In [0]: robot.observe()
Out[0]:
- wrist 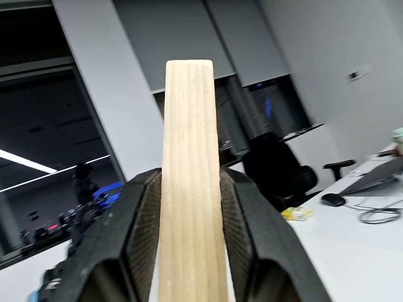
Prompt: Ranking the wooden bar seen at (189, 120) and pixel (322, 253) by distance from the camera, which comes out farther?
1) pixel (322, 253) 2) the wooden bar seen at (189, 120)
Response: 1)

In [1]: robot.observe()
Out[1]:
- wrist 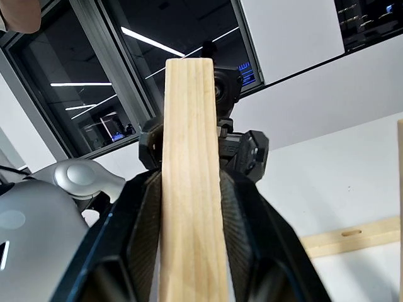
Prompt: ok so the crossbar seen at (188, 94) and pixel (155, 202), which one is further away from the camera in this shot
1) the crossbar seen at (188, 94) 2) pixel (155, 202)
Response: 1)

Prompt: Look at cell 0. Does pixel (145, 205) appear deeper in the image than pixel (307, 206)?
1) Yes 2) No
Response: 2)

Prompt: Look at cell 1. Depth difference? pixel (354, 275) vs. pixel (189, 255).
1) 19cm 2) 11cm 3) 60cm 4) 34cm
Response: 1)

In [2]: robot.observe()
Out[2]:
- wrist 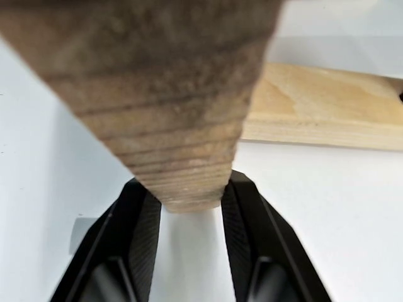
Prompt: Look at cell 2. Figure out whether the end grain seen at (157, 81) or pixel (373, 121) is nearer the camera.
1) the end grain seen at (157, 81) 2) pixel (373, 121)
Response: 1)

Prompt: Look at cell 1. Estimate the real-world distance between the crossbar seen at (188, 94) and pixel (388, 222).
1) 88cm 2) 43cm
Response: 2)

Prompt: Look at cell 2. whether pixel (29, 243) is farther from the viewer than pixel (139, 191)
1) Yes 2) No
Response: 1)

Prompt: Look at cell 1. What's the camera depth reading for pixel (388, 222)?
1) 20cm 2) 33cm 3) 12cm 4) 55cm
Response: 2)

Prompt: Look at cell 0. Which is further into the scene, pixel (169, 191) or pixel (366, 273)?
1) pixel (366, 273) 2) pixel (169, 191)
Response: 1)

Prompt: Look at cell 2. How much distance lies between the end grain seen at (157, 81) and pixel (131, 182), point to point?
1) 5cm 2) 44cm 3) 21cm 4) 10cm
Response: 1)

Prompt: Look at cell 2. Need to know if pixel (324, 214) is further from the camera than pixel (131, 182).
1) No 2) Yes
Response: 2)

